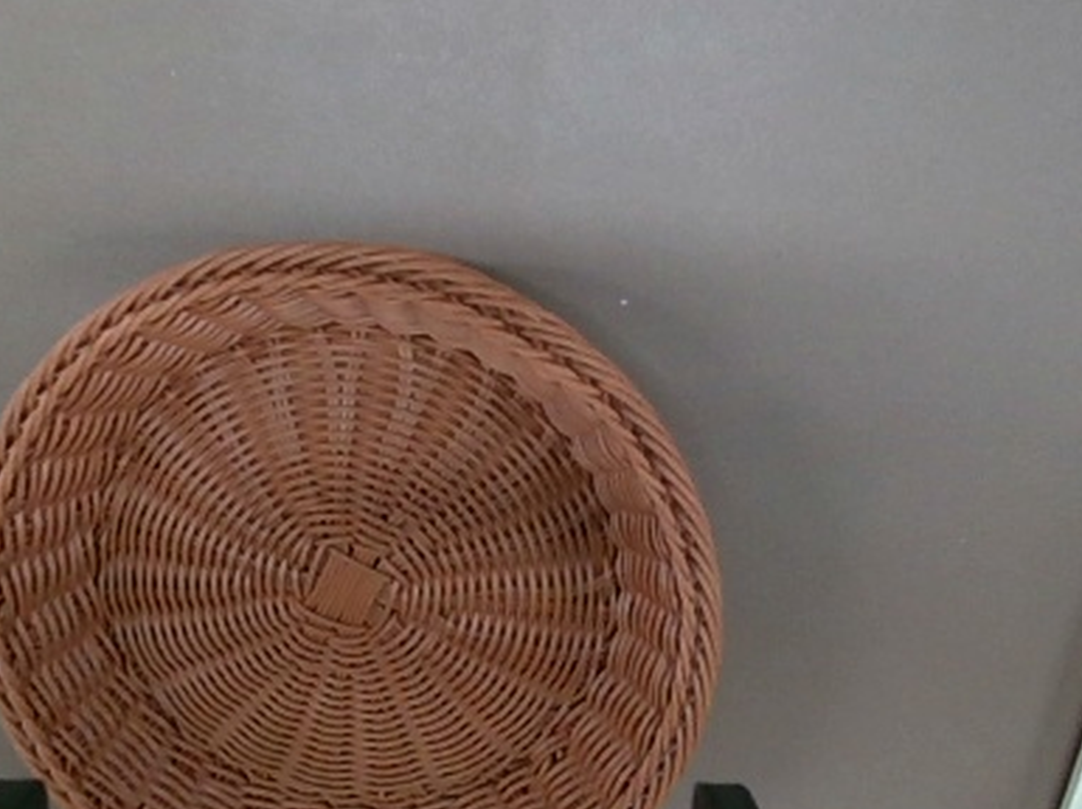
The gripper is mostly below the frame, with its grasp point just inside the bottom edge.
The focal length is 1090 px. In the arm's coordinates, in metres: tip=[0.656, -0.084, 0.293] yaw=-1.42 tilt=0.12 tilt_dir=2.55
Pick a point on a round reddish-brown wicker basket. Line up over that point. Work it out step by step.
Round reddish-brown wicker basket: pixel (344, 582)
Going straight down, the gripper lands at: (481, 406)
Offset right in the image: about -0.059 m
Offset up in the image: about -0.077 m
Image right, in the arm's axes = (cos(yaw), sin(yaw)) = (cos(-1.42), sin(-1.42)) = (0.150, -0.989)
Image up, in the arm's axes = (-sin(yaw), cos(yaw)) = (0.989, 0.150)
Move = offset right * image right + offset up * image up = -0.059 * (0.150, -0.989) + (-0.077) * (0.989, 0.150) = (-0.085, 0.047) m
Target = tip + move = (0.656, -0.084) + (-0.085, 0.047) = (0.571, -0.037) m
Distance to move = sqrt((-0.085)^2 + 0.047^2) = 0.097 m
Lined up before the move (within 0.02 m)? 0.097 >= 0.02, so no
